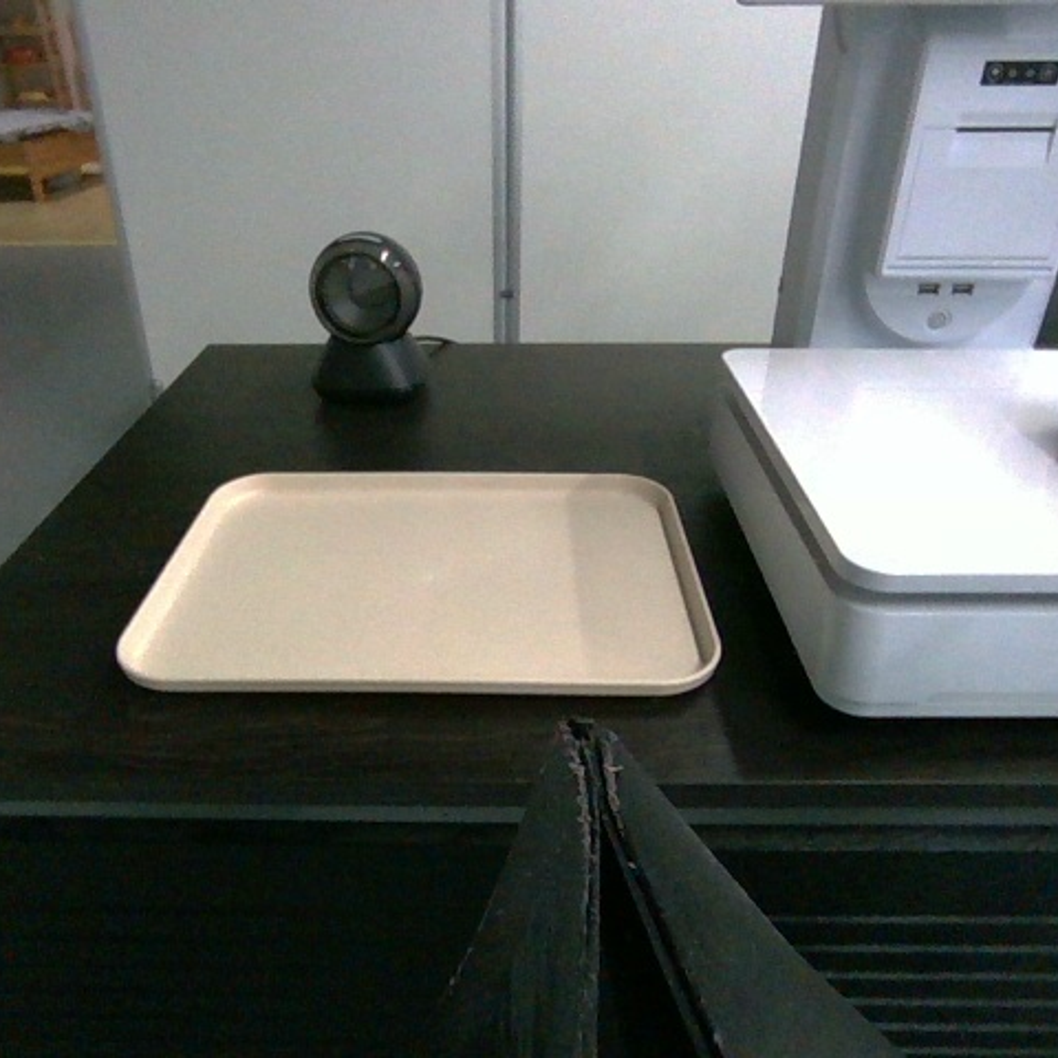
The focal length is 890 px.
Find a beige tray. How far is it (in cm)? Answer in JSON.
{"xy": [309, 583], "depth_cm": 51.1}
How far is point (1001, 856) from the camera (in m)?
0.390
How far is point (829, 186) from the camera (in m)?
0.624
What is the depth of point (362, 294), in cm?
72.2
